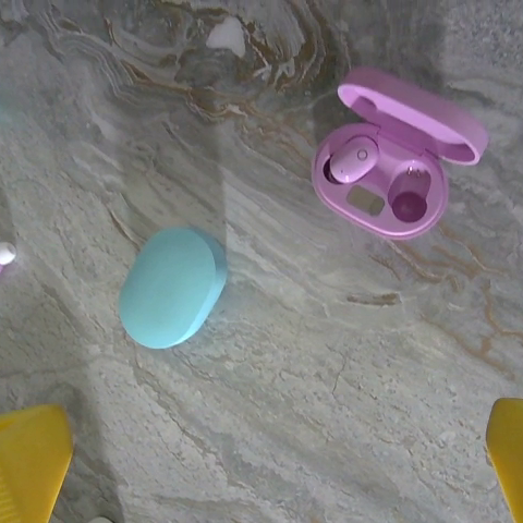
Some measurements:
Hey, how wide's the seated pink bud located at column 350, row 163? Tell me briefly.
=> Looks like 1.5 cm.
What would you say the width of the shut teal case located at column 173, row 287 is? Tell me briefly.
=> Around 4.2 cm, I'd say.
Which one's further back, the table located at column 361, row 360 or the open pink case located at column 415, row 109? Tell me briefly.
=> The table, by depth.
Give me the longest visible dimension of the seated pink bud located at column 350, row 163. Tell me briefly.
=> It comes to about 2.2 cm.
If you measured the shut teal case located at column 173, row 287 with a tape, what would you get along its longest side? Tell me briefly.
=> 6.0 cm or so.
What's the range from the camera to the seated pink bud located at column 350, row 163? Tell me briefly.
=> It's 17.5 cm away.
